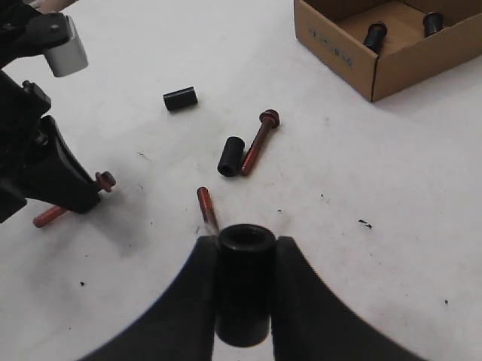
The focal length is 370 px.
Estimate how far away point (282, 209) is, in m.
0.292
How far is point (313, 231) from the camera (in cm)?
27.6
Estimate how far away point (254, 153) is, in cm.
32.7
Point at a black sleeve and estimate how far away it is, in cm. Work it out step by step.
Position in the image: (245, 289)
Endpoints: (241, 347), (248, 224)
Size in pixels = sqrt((248 - 241)^2 + (347 - 224)^2) = 123 px
Actual size: about 3.7 cm
Depth = focal length * actual size / size in pixels = 370 * 3.7 / 123 = 11.1 cm
